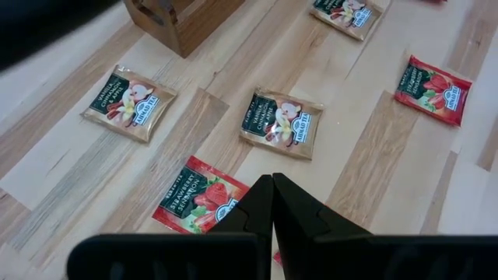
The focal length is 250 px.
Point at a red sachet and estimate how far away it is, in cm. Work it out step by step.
Location: (433, 92)
Edges: (402, 77), (464, 104)
Size in the image = √((464 − 402)² + (104 − 77)²) = 68 px
Actual size ≈ 7.4 cm
Distance = focal length × actual size ÷ size in the image = 250 × 7.4 ÷ 68 = 27.2 cm
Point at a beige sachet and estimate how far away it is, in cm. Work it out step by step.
Location: (127, 108)
Edges: (101, 91), (159, 118)
Size in the image = √((159 − 101)² + (118 − 91)²) = 64 px
Actual size ≈ 6.7 cm
Distance = focal length × actual size ÷ size in the image = 250 × 6.7 ÷ 64 = 26.2 cm
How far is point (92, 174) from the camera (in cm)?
23.4
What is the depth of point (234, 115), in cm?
26.2
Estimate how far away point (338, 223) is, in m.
0.064
